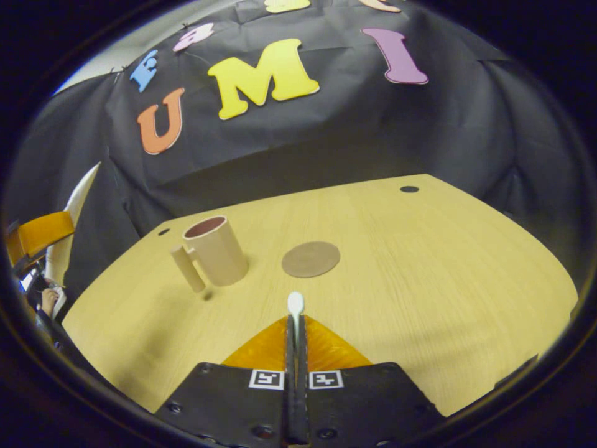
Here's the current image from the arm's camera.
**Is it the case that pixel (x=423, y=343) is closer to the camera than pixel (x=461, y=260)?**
yes

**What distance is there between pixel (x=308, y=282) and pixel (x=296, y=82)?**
Roughly 60.8 cm.

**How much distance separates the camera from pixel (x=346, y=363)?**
It's about 7.5 cm away.

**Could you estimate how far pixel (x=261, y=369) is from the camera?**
Somewhere near 7.1 cm.

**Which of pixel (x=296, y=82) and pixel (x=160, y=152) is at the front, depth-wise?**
Pixel (x=296, y=82), by the look of it.

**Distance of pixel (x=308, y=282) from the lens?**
It's 25.5 cm away.

